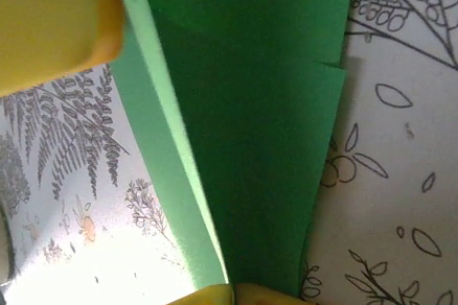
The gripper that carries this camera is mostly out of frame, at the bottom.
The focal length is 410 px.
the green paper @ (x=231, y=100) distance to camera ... 7.9 centimeters
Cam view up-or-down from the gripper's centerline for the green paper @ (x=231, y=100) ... up
